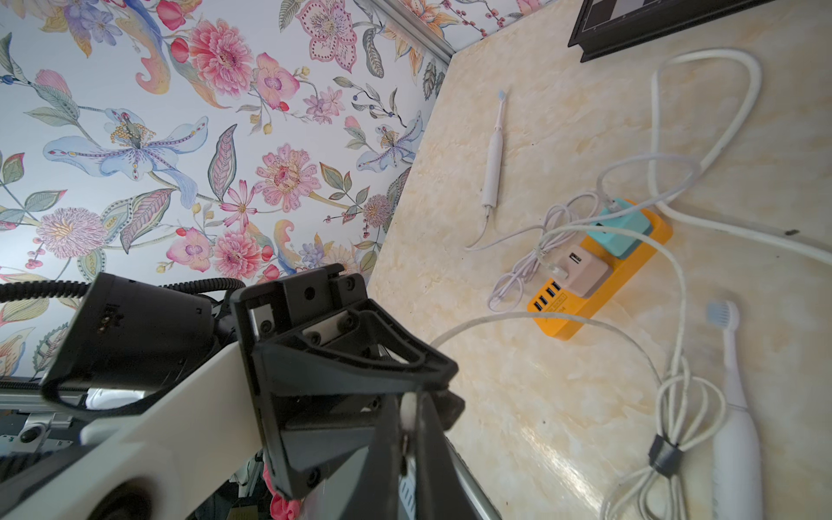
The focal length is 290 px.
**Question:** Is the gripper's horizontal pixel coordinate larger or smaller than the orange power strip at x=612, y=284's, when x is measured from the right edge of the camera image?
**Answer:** larger

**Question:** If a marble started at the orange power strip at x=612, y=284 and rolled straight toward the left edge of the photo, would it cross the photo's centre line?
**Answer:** yes

